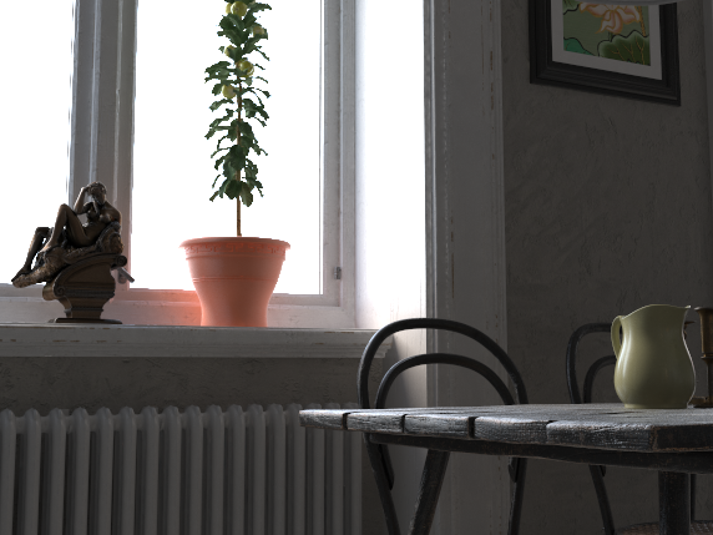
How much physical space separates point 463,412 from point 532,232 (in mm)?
1154

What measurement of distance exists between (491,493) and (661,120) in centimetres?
116

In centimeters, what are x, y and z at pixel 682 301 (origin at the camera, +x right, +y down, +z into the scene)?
(90, 9, 300)

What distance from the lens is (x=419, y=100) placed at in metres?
2.69

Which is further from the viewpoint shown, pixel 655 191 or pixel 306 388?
pixel 655 191

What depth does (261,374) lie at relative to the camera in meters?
2.64

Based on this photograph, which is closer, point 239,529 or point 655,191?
point 239,529

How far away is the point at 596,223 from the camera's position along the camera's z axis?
2886 mm

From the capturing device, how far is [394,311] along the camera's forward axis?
9.03 ft

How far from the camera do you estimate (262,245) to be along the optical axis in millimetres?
2597

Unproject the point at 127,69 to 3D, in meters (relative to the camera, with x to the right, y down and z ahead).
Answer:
(-0.56, -0.49, 2.75)

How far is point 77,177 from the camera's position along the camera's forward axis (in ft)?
8.75

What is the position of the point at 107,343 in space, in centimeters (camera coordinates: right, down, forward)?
(-54, 16, 243)

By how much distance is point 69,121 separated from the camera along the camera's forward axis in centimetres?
270

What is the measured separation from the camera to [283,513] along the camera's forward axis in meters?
2.53

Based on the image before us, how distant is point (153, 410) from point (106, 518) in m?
0.24

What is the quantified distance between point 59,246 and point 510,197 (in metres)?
1.09

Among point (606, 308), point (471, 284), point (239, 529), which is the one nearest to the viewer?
point (239, 529)

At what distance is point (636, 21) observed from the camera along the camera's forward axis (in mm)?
3013

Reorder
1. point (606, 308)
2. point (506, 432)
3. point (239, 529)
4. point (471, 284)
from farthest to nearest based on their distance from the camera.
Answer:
point (606, 308) → point (471, 284) → point (239, 529) → point (506, 432)

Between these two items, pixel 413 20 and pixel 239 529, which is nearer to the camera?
pixel 239 529

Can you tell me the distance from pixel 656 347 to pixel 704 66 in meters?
1.60

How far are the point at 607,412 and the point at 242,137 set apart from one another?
53.6 inches
